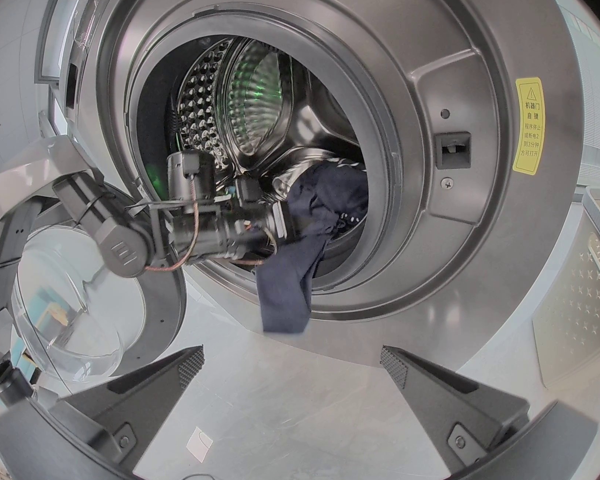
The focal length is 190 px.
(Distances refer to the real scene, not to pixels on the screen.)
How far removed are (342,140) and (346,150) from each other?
2.2 centimetres

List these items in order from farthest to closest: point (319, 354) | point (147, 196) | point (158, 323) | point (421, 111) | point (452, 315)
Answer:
1. point (319, 354)
2. point (158, 323)
3. point (147, 196)
4. point (452, 315)
5. point (421, 111)

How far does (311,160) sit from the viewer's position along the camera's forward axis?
424 mm

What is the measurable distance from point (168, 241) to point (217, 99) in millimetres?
412

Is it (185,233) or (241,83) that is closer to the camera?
(185,233)

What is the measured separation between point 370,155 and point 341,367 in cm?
48.3

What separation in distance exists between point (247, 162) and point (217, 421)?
2.467 feet

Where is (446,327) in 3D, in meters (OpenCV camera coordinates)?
(0.180, 0.103, 0.186)

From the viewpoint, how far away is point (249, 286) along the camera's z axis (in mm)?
330

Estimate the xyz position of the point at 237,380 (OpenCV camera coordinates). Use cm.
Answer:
(-18.1, 41.9, 46.6)

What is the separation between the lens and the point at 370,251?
16.4 cm

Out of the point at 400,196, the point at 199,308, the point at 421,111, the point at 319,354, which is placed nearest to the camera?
the point at 421,111

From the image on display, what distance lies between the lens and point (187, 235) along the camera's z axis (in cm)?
18.5

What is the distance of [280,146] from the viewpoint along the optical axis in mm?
429

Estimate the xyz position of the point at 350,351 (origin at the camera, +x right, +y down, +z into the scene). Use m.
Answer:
(0.108, 0.230, 0.354)

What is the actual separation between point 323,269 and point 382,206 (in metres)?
0.132

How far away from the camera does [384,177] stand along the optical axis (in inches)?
4.62

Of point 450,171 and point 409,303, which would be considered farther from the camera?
point 409,303

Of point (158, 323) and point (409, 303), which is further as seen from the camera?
point (158, 323)

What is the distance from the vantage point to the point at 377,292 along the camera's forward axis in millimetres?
200

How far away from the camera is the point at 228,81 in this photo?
36.7cm

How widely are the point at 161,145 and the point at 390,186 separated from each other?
0.928ft

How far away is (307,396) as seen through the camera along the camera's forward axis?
1.253 feet
